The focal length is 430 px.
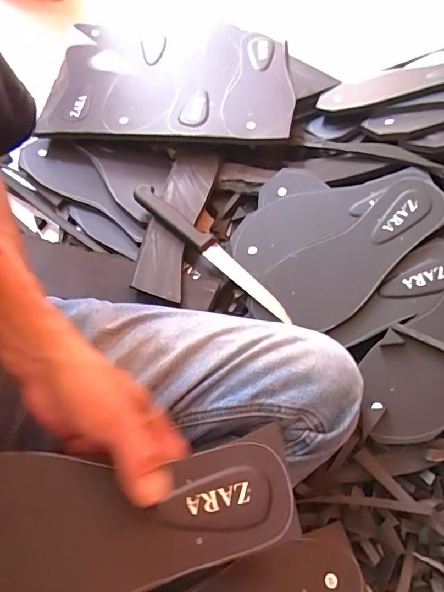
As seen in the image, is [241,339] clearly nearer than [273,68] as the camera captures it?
Yes

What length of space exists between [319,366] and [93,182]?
0.422 m

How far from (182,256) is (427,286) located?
11.19 inches

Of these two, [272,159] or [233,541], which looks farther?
[272,159]

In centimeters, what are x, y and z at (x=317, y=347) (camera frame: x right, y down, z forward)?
(8.4, 4.4, 36.2)

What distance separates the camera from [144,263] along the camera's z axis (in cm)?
51.5

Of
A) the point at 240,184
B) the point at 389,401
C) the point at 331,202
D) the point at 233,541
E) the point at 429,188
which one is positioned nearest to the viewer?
the point at 233,541

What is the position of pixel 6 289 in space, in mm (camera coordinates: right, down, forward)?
(-146, -4, 306)

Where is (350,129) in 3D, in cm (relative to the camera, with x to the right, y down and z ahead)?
(17.8, -23.0, 57.9)

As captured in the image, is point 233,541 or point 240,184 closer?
point 233,541

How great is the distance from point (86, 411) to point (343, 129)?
1.667 feet

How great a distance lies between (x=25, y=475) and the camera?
0.276 meters

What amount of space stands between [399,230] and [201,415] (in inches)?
11.78

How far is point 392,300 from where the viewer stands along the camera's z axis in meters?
0.454

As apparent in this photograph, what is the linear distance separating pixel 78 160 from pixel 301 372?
1.533 ft

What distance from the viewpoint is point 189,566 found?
0.268m

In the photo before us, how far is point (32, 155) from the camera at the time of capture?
633mm

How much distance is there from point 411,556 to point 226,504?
211 millimetres

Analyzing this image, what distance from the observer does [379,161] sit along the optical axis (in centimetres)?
52.5

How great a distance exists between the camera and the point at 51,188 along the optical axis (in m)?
0.602

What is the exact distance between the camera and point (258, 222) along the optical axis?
21.29 inches

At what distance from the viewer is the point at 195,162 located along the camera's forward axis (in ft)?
2.009

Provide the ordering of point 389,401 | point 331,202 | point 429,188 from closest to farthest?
1. point 389,401
2. point 429,188
3. point 331,202
